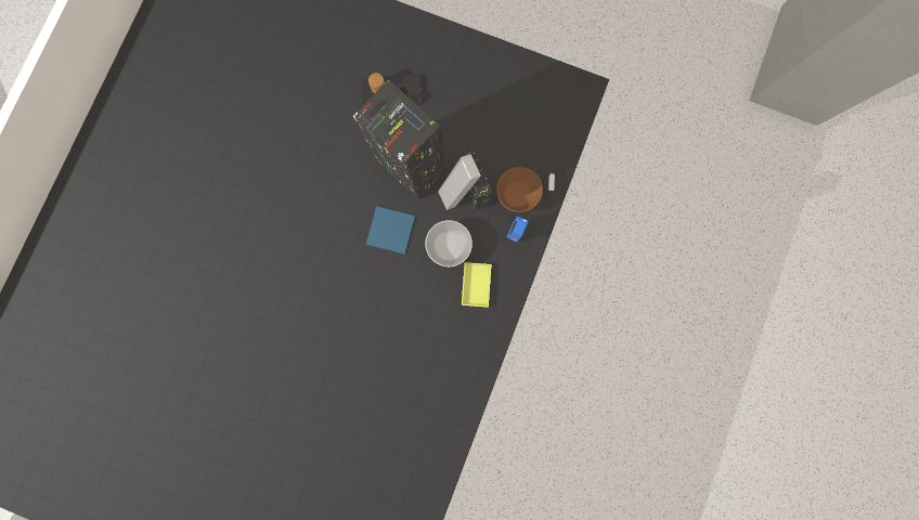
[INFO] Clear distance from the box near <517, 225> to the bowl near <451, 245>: 7.4 centimetres
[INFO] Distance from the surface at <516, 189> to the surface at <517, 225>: 12.6 centimetres
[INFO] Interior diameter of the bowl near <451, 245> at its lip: 9.1 centimetres
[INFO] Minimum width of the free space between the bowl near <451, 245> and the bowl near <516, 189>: 8.8 centimetres
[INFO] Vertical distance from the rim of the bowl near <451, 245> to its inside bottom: 3.3 centimetres
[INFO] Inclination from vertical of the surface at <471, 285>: 90°
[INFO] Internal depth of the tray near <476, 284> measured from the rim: 1.1 centimetres
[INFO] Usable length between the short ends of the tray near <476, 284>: 8.4 centimetres
